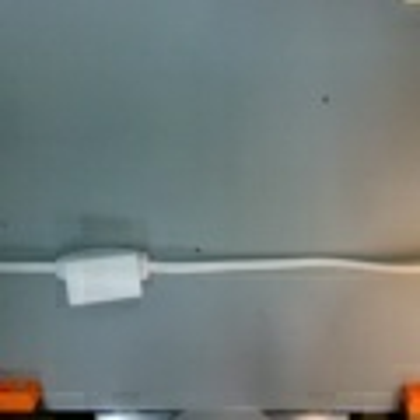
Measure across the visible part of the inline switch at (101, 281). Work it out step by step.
Physical size ≈ 3.4 cm
Opposite edges: (101, 250), (101, 302)
Size in the image = 302 - 250 = 52 px
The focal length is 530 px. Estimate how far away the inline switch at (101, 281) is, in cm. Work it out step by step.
Distance = focal length * physical size / size in the image = 530 * 3.4 / 52 = 34.7 cm
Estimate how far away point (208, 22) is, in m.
0.30
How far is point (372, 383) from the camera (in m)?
0.38
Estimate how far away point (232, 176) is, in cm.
32.8
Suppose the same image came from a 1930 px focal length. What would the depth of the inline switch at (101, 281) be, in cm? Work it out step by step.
Distance = focal length * physical size / size in the image = 1930 * 3.4 / 52 = 126.2 cm
